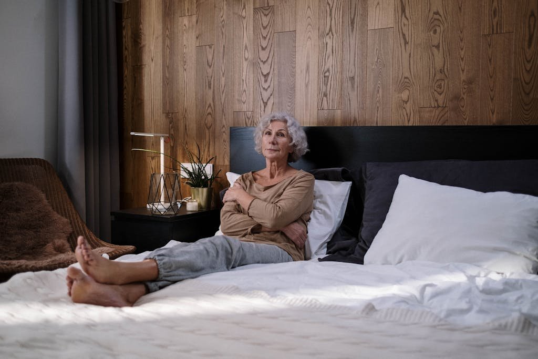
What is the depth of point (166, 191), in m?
2.71
